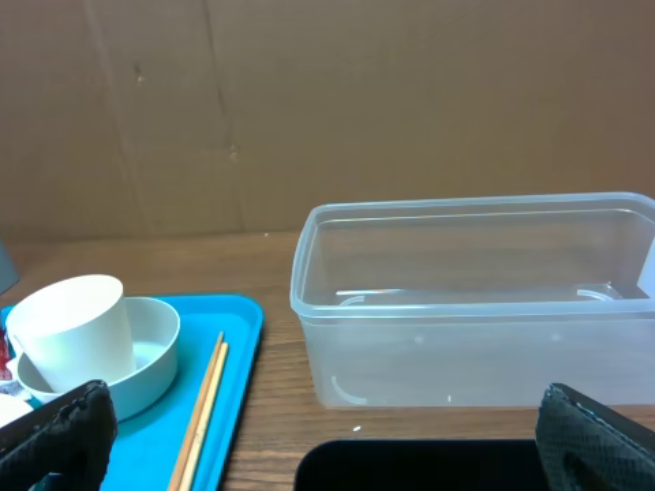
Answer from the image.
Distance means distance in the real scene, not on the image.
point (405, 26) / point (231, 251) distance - 358 millimetres.
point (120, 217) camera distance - 654 millimetres.
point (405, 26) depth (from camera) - 520 millimetres.
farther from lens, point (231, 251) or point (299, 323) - Point (231, 251).
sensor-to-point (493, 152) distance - 583 millimetres.
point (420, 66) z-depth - 539 millimetres.
